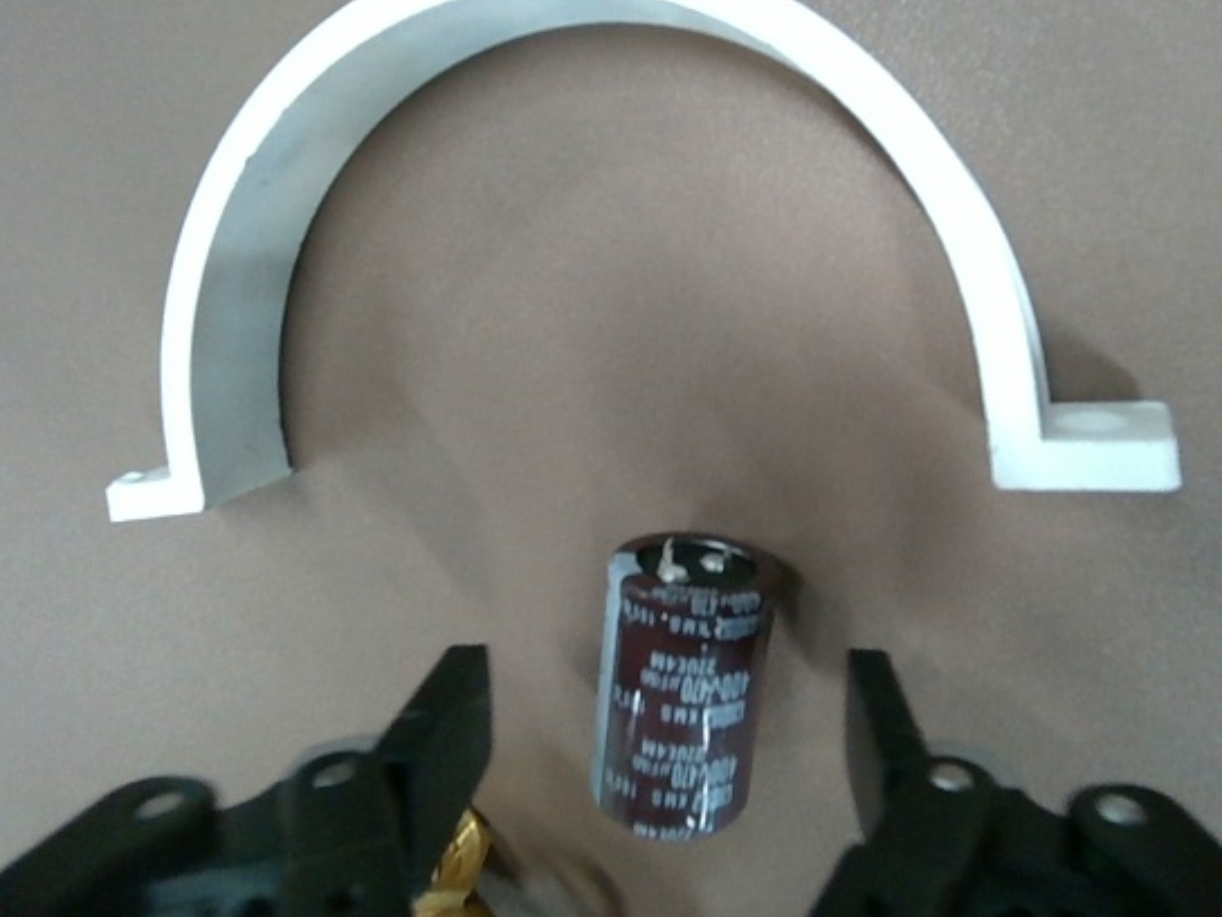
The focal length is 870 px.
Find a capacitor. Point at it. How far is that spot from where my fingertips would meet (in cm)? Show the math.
Where the fingertips would meet: pixel (664, 716), depth ≈ 16.4 cm
Capacitor: pixel (690, 596), depth ≈ 14.3 cm
Ahead = object depth − fingertip depth = 14.3 − 16.4 = -2.1 cm
Right of the fingertips ≈ 0.6 cm
Down from the fingertips ≈ -2.8 cm
Total distance = √(ahead² + right² + down²) = √((-2.1)² + 0.6² + (-2.8)²) = 3.6 cm
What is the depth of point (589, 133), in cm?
16.1
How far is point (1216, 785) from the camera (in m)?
0.152
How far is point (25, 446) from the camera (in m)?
0.214
